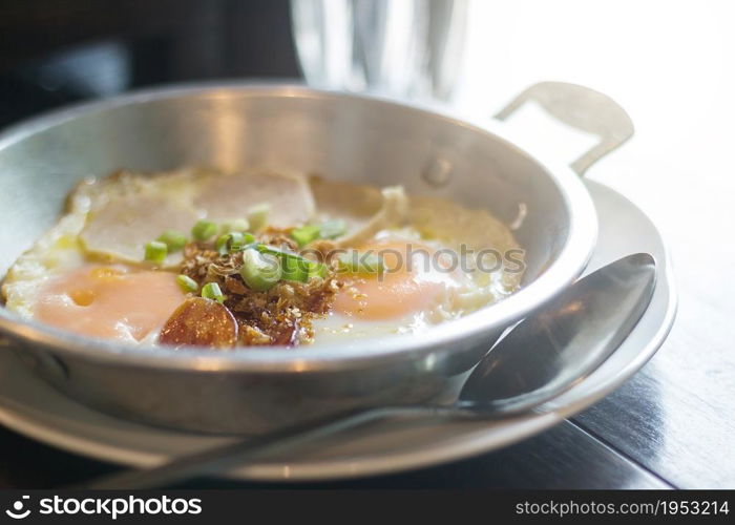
(1) Tell me the distance between the camera and the metal spoon. (in inches) Tell me briefly.
Solution: 11.3 inches.
(2) The point at (566,362) to the metal spoon at (492,379), how far in inches? Tell me briefly.
Solution: Estimated: 0.8 inches.
(3) Which one's nearer, the spoon handle at (255,449) or the egg yolk at (109,301)? Answer in a sentence.
Solution: The nearer one is the spoon handle.
(4) Check whether the fried shallot topping lies at a greater depth than the point at (392,104). Reply YES or NO.
Solution: NO
